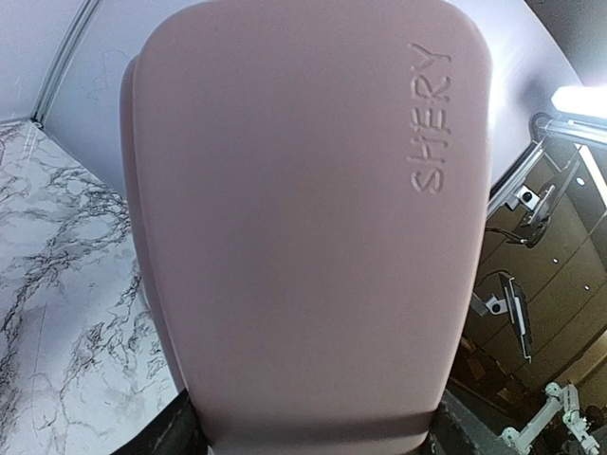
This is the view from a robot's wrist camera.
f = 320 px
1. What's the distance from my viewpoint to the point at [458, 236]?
about 6 centimetres
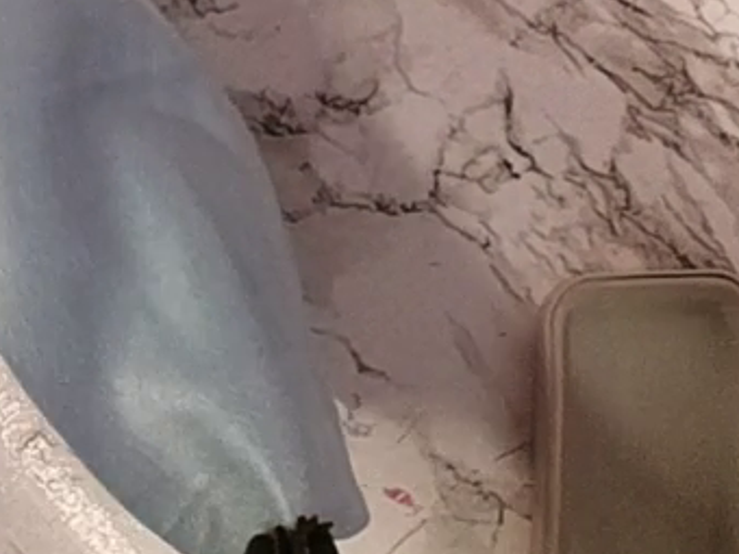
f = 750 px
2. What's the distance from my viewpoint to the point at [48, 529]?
about 20 centimetres
